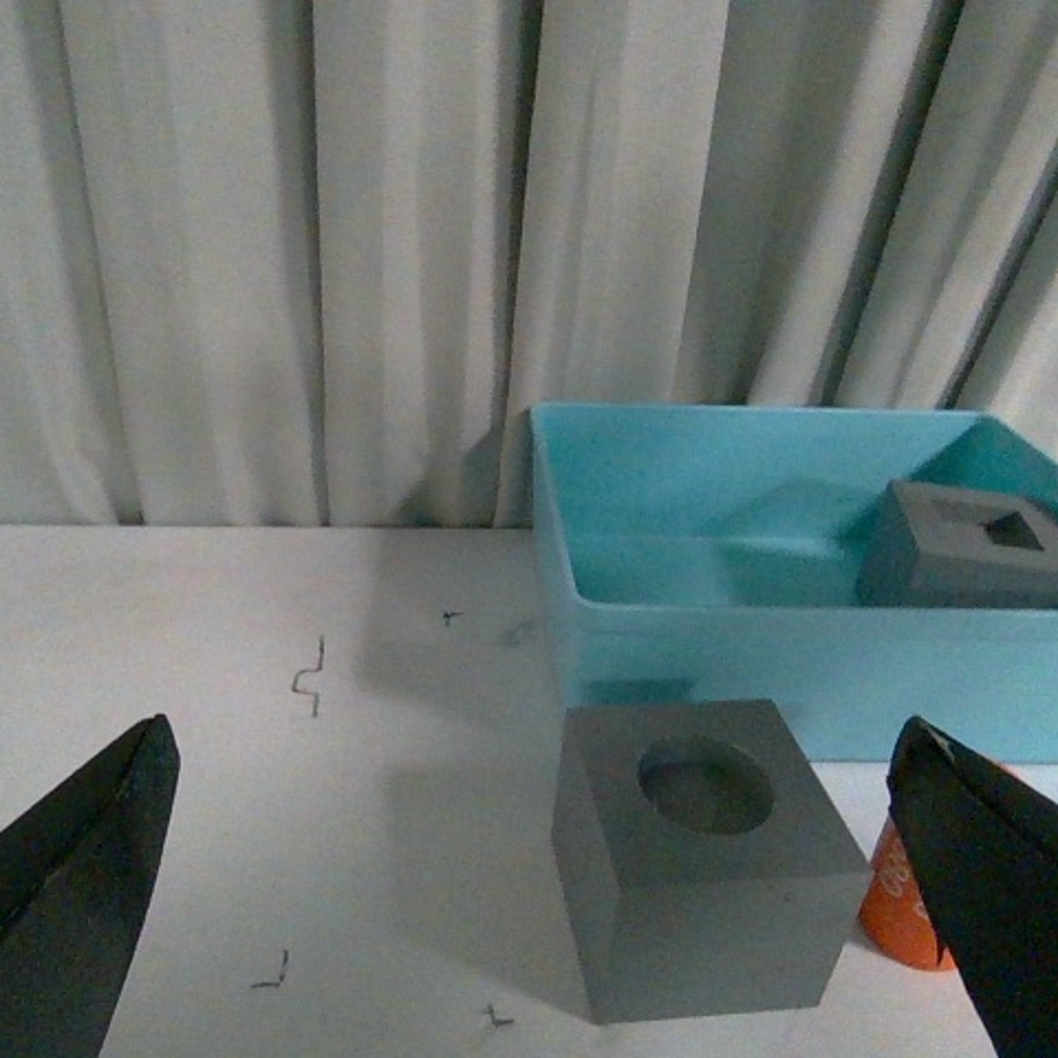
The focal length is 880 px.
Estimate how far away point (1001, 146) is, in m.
0.49
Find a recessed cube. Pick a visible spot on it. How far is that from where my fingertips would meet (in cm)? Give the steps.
Where the fingertips would meet: pixel (513, 727), depth ≈ 10.2 cm
Recessed cube: pixel (702, 884), depth ≈ 28.9 cm
Forward = object depth - fingertip depth = 28.9 - 10.2 = 18.7 cm
Right of the fingertips ≈ 7.9 cm
Down from the fingertips ≈ 9.2 cm
Distance = √(forward² + right² + down²) = √(18.7² + 7.9² + 9.2²) = 22.3 cm
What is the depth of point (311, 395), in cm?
58.8
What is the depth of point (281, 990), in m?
0.34
